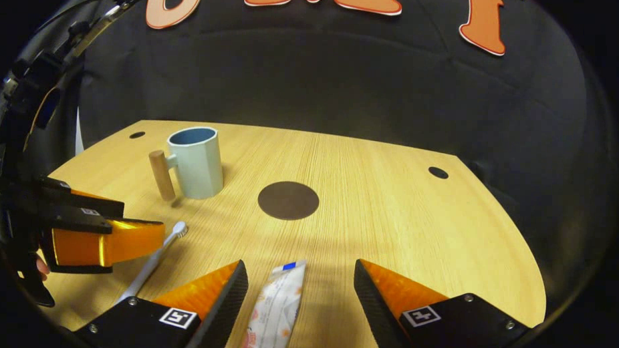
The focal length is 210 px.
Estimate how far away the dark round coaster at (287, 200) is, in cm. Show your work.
Real span ≈ 8.7 cm
Edges: (258, 200), (319, 200)
Span in the image = 319 - 258 = 61 px
Distance = focal length · real span / span in the image = 210 · 8.7 / 61 = 30.0 cm
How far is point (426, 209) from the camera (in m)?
0.297
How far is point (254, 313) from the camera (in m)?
0.138
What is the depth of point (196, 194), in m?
0.280
